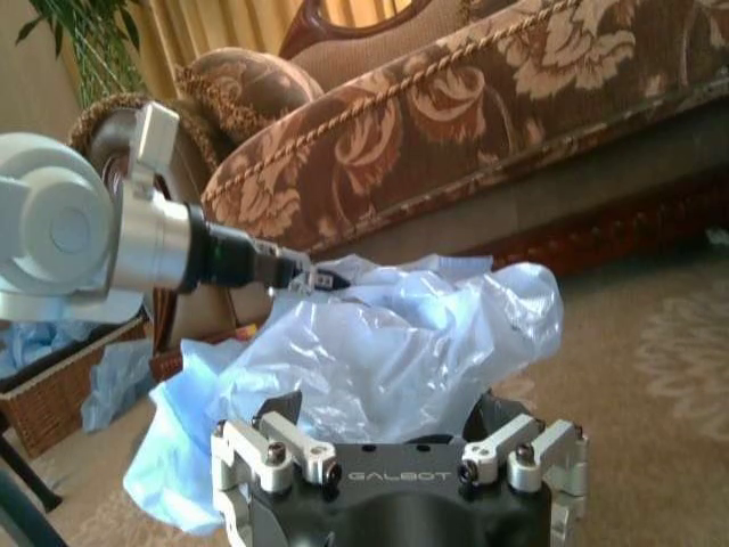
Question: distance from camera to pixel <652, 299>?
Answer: 28.4 inches

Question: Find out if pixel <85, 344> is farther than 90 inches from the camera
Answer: no

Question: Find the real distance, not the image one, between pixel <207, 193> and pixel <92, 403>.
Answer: 31.5 inches

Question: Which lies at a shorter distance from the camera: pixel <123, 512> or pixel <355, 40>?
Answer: pixel <123, 512>

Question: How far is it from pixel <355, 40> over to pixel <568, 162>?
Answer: 43.4 inches

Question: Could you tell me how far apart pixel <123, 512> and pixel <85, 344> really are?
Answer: 27.4 inches

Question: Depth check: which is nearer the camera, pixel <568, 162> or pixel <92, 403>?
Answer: pixel <568, 162>

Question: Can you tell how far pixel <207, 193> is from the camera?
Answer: 30.8 inches

